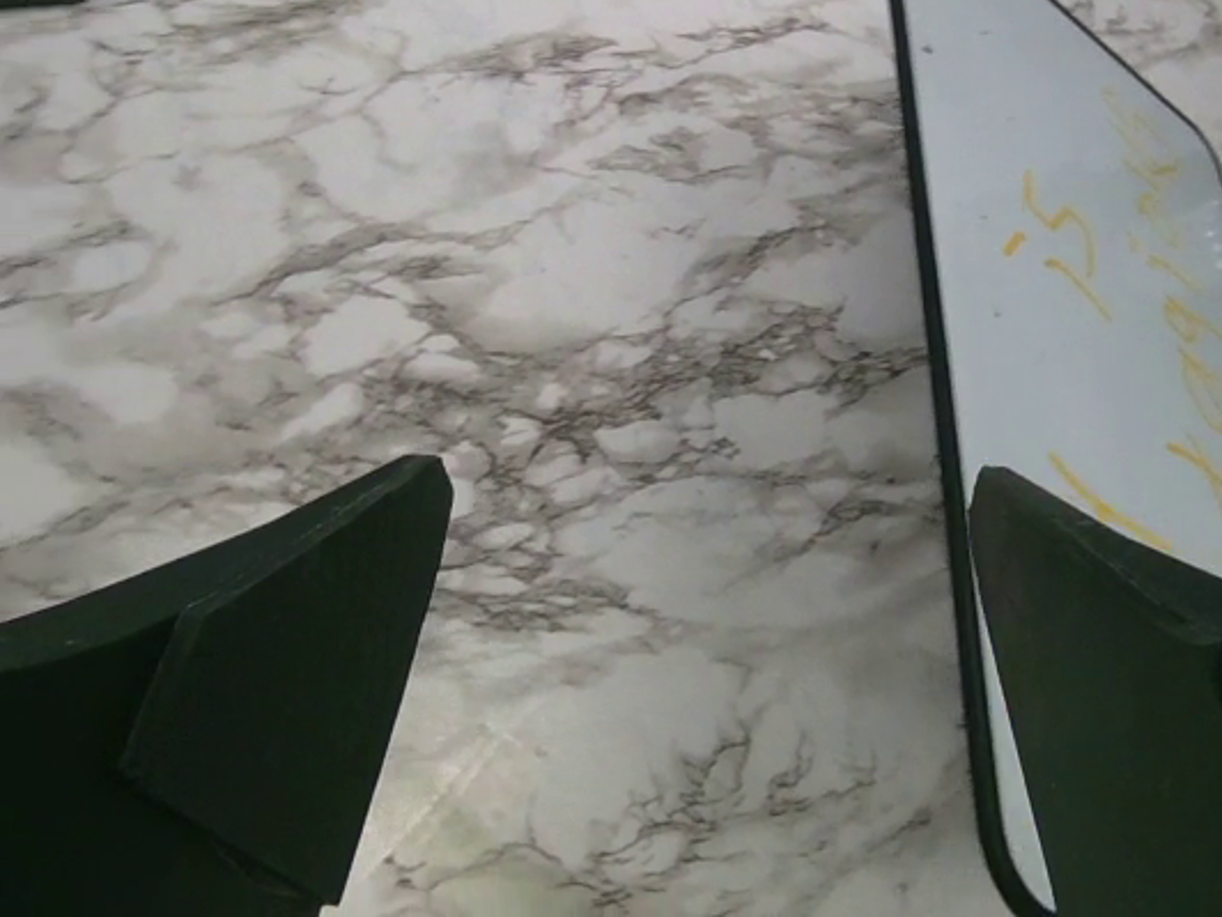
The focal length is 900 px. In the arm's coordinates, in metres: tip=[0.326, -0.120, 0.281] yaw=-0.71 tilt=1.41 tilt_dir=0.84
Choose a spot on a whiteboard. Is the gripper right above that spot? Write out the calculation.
Whiteboard: pixel (1110, 371)
Where the gripper would land: (622, 739)
Gap right in the picture ≈ 0.173 m
Gap up in the picture ≈ 0.117 m
Picture right, in the arm's axes = (cos(yaw), sin(yaw)) = (cos(-0.71), sin(-0.71)) = (0.758, -0.652)
Picture up, in the arm's axes = (-sin(yaw), cos(yaw)) = (0.652, 0.758)
Move = gap right × picture right + gap up × picture up = 0.173 × (0.758, -0.652) + 0.117 × (0.652, 0.758) = (0.207, -0.024) m
Target = tip + move = (0.326, -0.120) + (0.207, -0.024) = (0.533, -0.144) m
Length of the move = √(0.207² + (-0.024)²) = 0.208 m
Lined up (within 0.02 m)? 0.208 ≥ 0.02, so no
